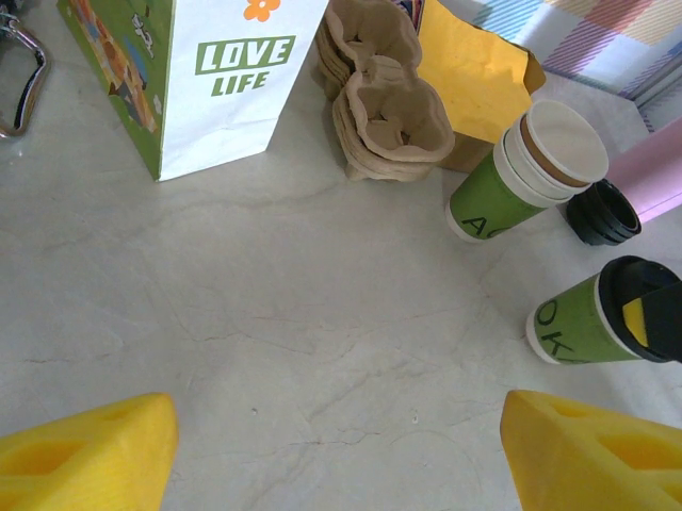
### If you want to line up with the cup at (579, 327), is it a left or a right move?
Confirmed: right.

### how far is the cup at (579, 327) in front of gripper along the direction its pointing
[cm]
About 22.6 cm.

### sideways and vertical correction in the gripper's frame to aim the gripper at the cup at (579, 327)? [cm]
It's 21.0 cm to the right and 13.9 cm down in the gripper's frame.

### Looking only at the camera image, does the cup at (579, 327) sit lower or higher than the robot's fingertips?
In the camera image, the cup at (579, 327) appears higher than the robot's fingertips.

